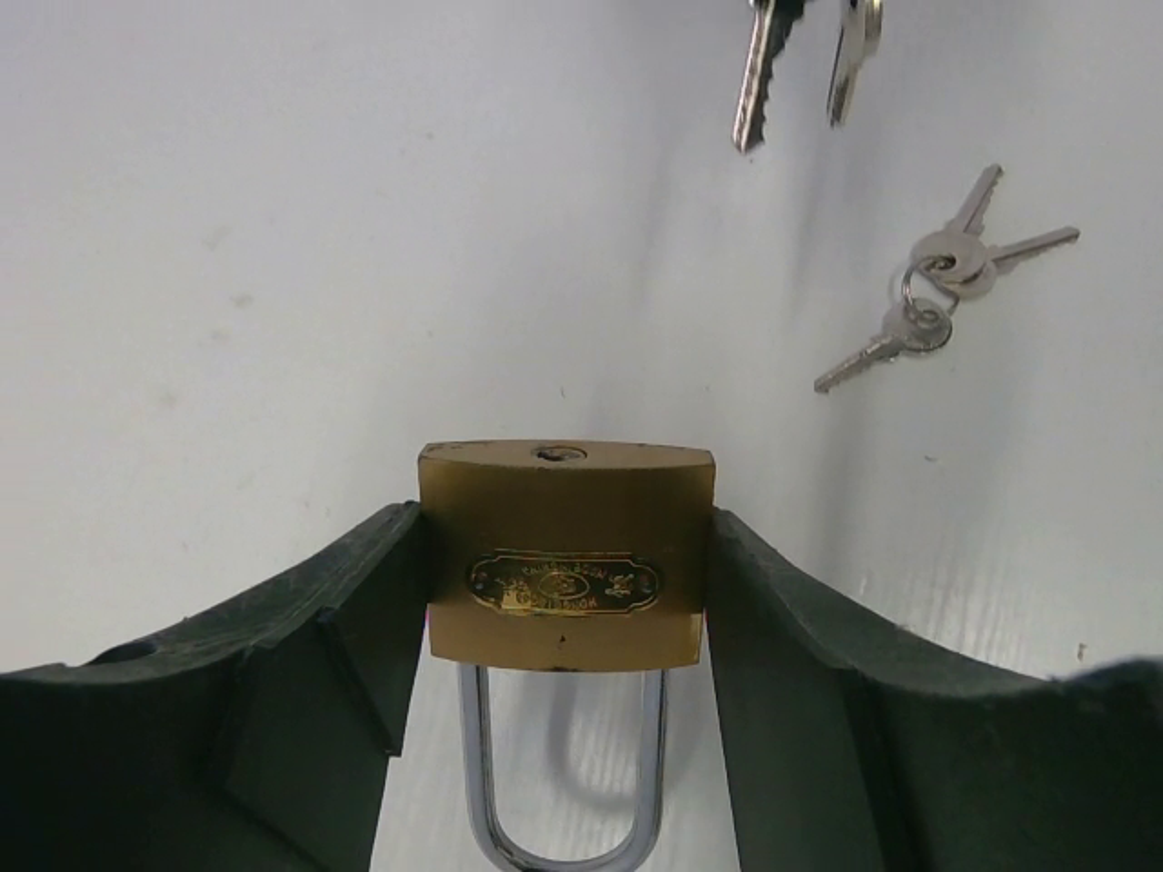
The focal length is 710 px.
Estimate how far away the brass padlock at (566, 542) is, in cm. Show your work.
Physical size ≈ 4.5 cm
Edges: (566, 444), (566, 669)
Apparent size = 669 − 444 = 225 px
Depth = focal length × physical size / apparent size = 710 × 4.5 / 225 = 14.2 cm
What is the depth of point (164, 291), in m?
0.276
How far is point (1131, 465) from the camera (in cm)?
19.5
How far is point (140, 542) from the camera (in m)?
0.254
